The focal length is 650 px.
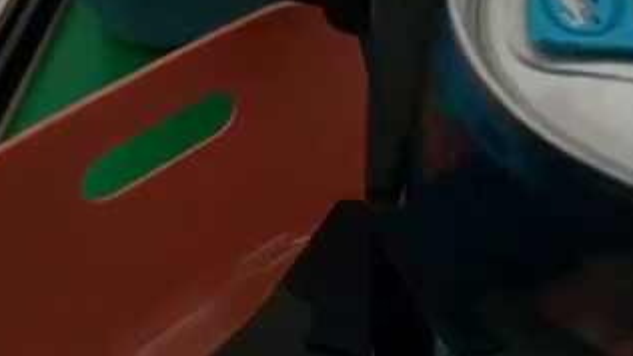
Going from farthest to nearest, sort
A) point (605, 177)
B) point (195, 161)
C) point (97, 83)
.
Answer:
1. point (97, 83)
2. point (195, 161)
3. point (605, 177)

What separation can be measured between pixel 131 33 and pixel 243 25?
15.0 centimetres

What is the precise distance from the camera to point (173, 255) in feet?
0.854

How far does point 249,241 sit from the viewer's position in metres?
0.283

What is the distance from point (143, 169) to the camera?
0.319 meters

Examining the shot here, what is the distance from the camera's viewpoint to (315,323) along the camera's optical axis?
0.067 m

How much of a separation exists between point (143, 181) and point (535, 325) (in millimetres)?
183

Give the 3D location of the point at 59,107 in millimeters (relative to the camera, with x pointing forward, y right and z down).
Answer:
(342, -138, -38)

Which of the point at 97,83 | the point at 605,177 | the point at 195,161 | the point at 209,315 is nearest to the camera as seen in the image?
the point at 605,177

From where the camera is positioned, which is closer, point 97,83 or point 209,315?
point 209,315

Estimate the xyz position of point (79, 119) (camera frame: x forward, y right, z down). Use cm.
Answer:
(19.7, -7.3, -1.8)

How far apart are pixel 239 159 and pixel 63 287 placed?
7.8 centimetres

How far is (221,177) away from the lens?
0.825 ft

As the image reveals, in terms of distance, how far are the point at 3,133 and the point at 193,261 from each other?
14.1cm

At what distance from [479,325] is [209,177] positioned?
19.1 centimetres

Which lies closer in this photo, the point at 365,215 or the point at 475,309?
the point at 475,309

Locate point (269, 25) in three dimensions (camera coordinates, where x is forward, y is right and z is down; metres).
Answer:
(0.221, -0.016, -0.053)

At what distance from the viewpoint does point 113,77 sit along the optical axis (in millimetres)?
355

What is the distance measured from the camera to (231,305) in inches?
11.03

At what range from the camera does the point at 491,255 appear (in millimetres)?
107

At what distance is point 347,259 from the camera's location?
8.3 centimetres

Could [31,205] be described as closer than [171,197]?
Yes

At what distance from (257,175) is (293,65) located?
50 millimetres
